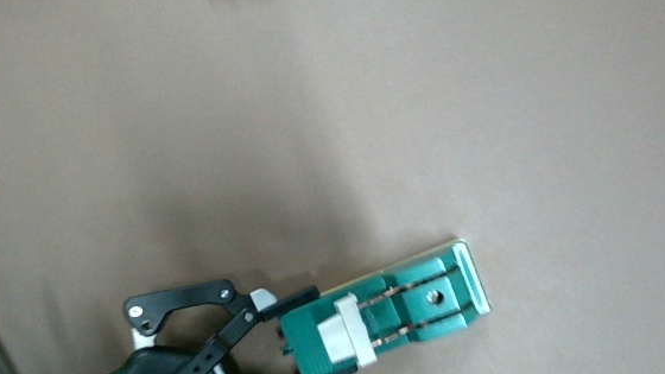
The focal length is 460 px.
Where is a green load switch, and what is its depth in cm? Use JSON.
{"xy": [426, 296], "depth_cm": 25.1}
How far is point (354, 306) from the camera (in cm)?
25.3
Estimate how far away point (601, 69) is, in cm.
28.3
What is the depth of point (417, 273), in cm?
25.1
